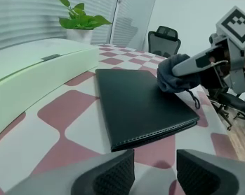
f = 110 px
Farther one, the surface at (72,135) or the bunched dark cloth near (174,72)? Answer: bunched dark cloth near (174,72)
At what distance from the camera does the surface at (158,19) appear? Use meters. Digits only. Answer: 1.572
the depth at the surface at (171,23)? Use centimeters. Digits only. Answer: 153.5
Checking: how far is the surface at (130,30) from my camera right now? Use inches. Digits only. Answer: 43.3
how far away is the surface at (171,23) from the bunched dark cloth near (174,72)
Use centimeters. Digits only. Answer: 199.8
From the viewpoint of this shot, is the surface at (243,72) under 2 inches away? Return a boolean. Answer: False
